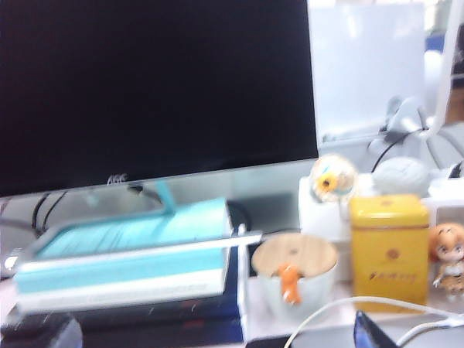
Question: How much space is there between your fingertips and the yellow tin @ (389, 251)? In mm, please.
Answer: Approximately 352 millimetres

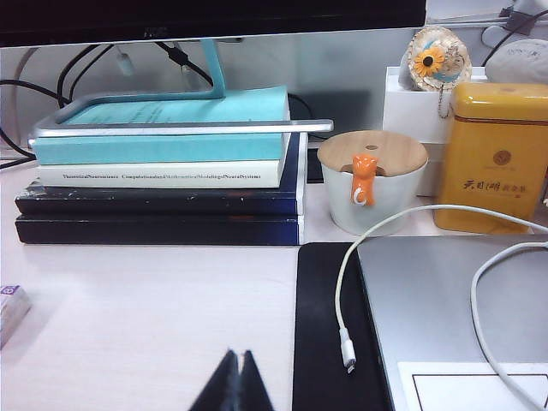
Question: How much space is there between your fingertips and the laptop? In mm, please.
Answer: Approximately 217 millimetres

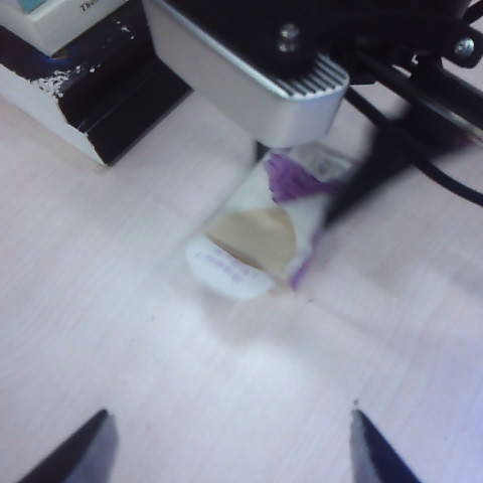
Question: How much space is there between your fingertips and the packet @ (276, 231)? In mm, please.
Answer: Approximately 146 millimetres

